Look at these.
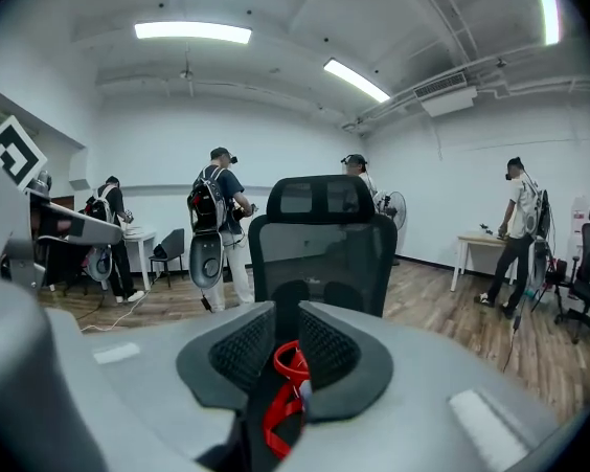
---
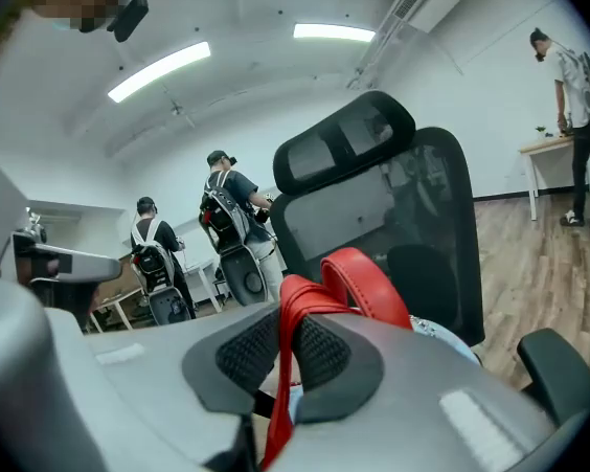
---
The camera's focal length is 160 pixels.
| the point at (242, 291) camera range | 1.06 m |
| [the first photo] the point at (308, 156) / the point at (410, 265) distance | 3.04 m |
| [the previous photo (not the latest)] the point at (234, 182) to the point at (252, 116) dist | 2.06 m |
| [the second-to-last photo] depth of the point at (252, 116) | 2.36 m |
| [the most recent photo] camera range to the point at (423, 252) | 0.28 m |
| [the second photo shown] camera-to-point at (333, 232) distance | 0.40 m |
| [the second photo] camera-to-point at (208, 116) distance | 2.16 m |
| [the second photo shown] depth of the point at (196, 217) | 2.40 m |
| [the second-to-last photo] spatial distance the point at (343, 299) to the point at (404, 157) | 3.75 m |
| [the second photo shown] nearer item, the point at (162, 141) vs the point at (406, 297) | the point at (406, 297) |
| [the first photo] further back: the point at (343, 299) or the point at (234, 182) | the point at (234, 182) |
